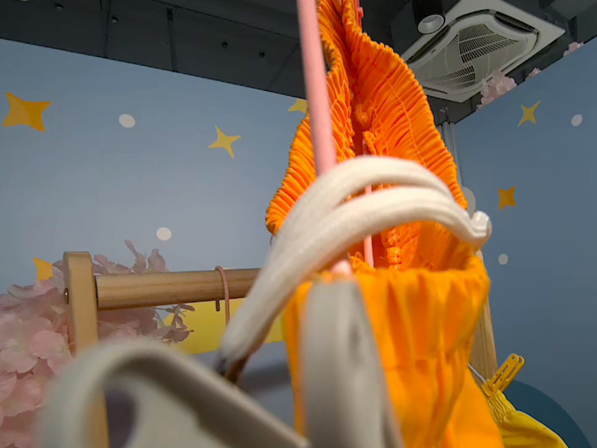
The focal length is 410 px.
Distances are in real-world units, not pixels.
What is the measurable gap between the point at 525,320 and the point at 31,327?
829 mm

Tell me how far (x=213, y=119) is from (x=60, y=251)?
0.966 feet

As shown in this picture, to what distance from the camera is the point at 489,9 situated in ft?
6.826

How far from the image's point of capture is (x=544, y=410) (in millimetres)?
758

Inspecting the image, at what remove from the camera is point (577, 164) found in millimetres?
715

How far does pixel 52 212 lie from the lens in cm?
62.5

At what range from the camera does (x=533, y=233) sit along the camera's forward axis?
0.784 m

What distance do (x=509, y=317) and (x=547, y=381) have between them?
0.145 m

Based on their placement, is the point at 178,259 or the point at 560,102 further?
the point at 560,102

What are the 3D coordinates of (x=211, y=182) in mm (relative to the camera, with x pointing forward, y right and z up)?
(719, -134, 58)

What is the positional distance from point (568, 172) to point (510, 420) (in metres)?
0.529

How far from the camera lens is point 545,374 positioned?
0.759 m

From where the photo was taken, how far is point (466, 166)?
0.931 m

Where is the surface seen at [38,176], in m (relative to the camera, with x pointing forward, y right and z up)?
(0.628, -0.337, 0.053)

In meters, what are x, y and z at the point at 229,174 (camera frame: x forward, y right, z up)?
(0.734, -0.108, 0.072)

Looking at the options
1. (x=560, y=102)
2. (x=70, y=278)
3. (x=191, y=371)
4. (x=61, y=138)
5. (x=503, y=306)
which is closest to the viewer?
(x=191, y=371)

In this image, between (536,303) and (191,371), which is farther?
(536,303)

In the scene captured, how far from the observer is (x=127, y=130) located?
68.6 cm

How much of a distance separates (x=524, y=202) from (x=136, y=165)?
2.359ft

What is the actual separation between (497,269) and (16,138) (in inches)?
33.92

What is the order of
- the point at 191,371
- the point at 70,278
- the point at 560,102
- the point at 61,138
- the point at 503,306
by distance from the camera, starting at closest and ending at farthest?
the point at 191,371 → the point at 70,278 → the point at 61,138 → the point at 560,102 → the point at 503,306

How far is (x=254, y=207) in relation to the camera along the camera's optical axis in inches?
29.19
